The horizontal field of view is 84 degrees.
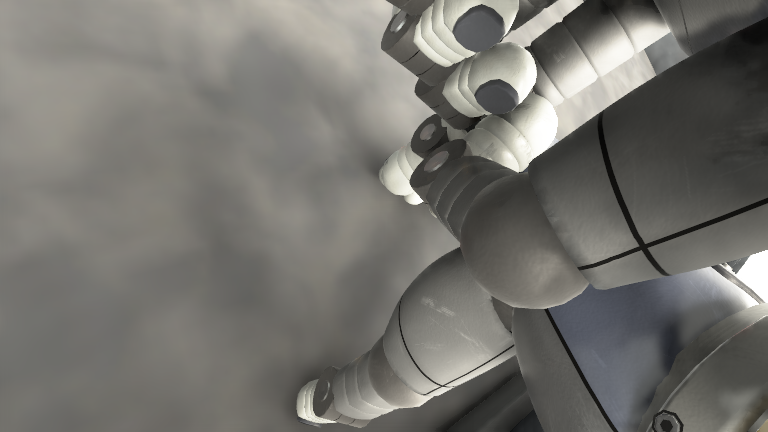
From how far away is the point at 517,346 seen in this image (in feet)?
0.290

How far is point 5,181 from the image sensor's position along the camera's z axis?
136 mm

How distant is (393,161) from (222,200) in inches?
3.29

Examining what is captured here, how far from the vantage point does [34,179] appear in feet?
0.463

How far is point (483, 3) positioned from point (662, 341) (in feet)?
0.203

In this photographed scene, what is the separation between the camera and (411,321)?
10.7 centimetres

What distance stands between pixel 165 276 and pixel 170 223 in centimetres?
2.0

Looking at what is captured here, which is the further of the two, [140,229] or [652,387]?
[140,229]

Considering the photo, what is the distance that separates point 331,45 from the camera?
0.243 metres

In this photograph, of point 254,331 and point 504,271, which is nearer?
point 504,271

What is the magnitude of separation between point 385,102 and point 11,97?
0.170 meters

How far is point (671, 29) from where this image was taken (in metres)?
0.088

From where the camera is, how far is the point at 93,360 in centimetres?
13.5

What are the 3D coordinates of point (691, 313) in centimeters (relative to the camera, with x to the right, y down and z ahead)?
(4.9, 1.6, 6.8)

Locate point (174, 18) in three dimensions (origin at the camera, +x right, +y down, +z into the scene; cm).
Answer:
(-9.4, -8.9, 19.0)

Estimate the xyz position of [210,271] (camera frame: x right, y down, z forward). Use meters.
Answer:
(-0.067, 0.021, 0.164)

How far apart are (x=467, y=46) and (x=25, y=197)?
0.147 m

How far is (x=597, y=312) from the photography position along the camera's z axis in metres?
0.073

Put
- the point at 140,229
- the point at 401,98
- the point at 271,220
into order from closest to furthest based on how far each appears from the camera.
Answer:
the point at 140,229
the point at 271,220
the point at 401,98

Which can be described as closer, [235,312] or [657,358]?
[657,358]

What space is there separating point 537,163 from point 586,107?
413mm

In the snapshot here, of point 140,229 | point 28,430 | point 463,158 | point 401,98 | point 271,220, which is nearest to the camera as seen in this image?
point 463,158

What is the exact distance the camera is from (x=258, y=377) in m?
0.162
